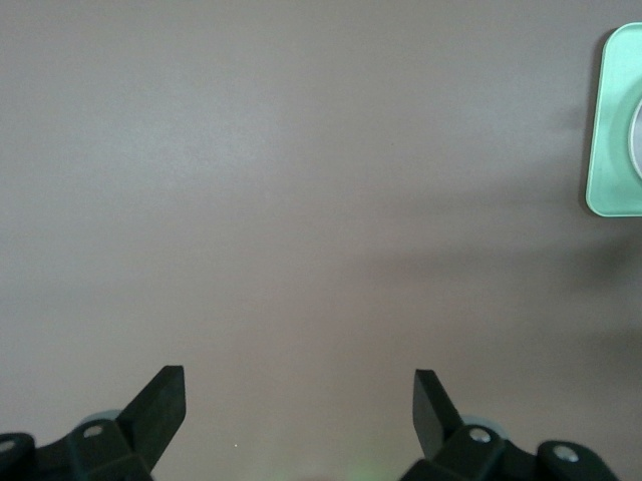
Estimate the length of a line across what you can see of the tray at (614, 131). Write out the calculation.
Real size ≈ 26.0 cm
Edges: (613, 32), (613, 216)
Size in pixels = 216 - 32 = 184 px
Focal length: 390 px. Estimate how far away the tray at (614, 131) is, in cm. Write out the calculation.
Distance = focal length · real size / size in pixels = 390 · 26.0 / 184 = 55.1 cm
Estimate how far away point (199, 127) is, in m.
0.564
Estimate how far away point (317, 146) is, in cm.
56.9
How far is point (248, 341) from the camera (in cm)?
62.5
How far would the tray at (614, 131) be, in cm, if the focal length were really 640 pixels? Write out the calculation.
Distance = focal length · real size / size in pixels = 640 · 26.0 / 184 = 90.4 cm
